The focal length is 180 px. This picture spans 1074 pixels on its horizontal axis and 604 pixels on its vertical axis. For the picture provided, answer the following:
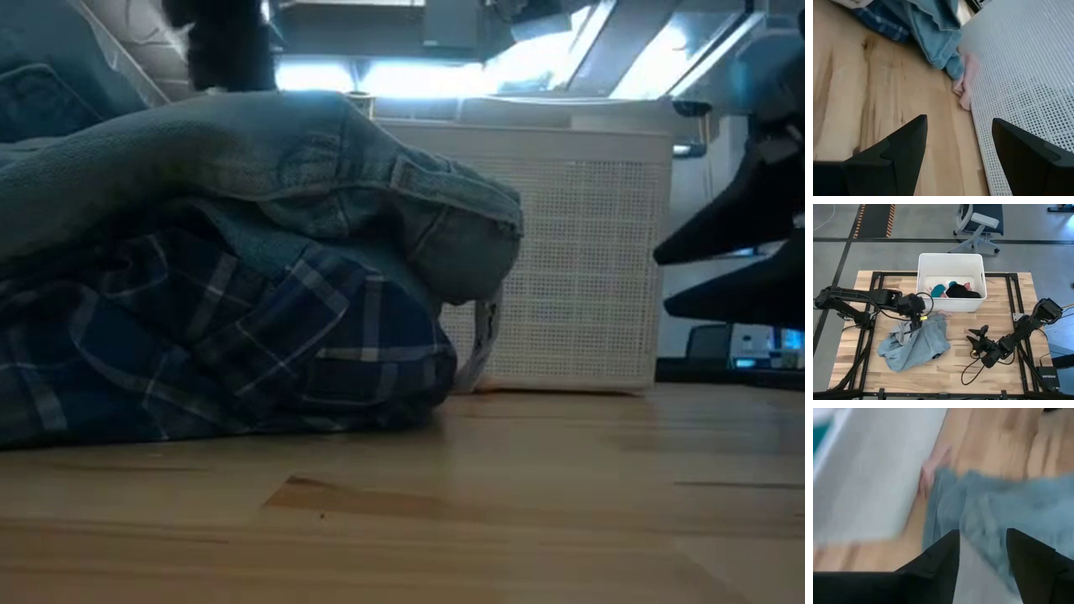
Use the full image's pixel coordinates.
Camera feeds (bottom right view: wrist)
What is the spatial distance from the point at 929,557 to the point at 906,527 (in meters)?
0.265

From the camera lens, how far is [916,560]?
6.9cm

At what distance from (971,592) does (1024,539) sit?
0.801 feet

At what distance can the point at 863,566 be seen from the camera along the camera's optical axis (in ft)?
1.044

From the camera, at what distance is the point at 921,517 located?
0.332 m

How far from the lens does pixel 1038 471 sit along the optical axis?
1.129 ft

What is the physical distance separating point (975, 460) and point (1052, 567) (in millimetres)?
319

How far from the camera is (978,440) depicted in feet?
1.200

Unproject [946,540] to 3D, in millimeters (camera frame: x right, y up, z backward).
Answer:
(2, -17, -89)

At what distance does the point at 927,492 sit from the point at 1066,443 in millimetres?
307

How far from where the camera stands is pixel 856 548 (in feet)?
1.068

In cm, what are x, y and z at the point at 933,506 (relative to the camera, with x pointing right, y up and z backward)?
(-1.6, -0.1, -33.3)

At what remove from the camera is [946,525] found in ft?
1.053

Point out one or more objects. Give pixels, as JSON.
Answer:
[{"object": "grey-blue shirt", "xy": [1051, 511]}]

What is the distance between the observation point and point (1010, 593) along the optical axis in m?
0.279
